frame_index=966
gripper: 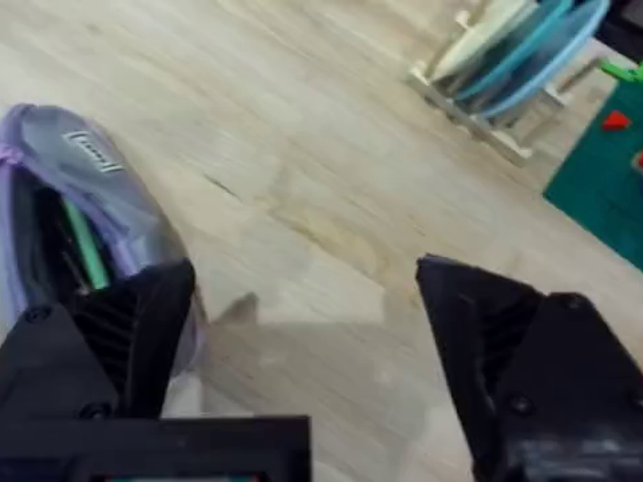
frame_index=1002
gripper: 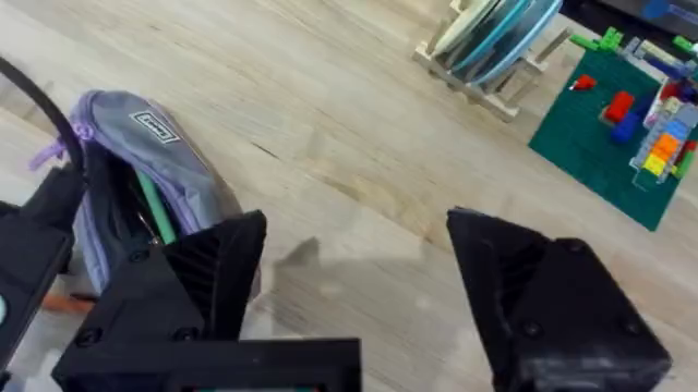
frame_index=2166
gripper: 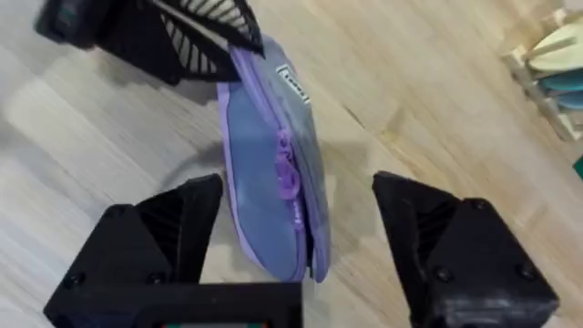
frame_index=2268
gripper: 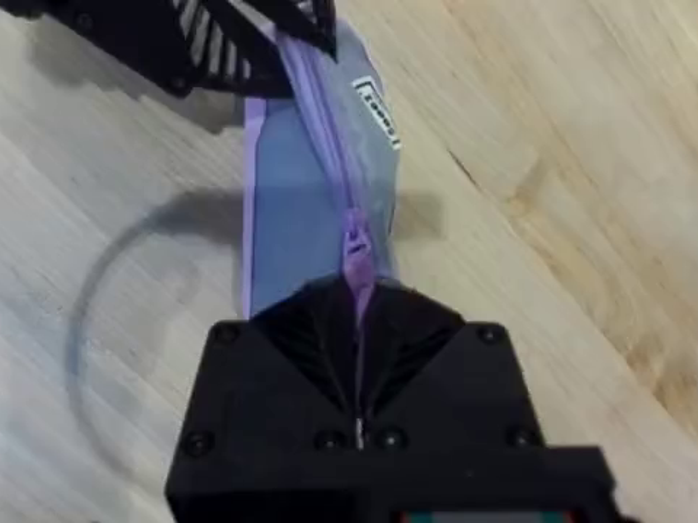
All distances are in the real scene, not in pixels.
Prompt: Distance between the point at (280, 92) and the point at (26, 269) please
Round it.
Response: about 0.17 m

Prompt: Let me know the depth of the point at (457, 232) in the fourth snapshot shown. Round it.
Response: about 0.34 m

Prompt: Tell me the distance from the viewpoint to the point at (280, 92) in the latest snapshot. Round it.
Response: about 0.23 m

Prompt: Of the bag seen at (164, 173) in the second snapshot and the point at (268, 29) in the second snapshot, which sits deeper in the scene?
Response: the point at (268, 29) in the second snapshot

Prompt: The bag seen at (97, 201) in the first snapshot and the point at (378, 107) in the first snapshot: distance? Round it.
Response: about 0.25 m

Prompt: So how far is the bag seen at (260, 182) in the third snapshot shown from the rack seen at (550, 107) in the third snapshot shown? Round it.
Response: about 0.34 m

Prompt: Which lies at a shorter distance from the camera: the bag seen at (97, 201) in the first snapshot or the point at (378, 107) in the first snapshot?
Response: the bag seen at (97, 201) in the first snapshot

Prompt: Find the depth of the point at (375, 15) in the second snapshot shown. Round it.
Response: about 0.44 m

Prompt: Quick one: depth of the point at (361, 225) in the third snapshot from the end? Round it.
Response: about 0.40 m

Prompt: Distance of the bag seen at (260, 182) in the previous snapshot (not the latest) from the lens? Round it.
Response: about 0.27 m

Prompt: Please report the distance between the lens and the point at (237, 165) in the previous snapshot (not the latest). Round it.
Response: about 0.29 m

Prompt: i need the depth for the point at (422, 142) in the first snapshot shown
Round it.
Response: about 0.43 m

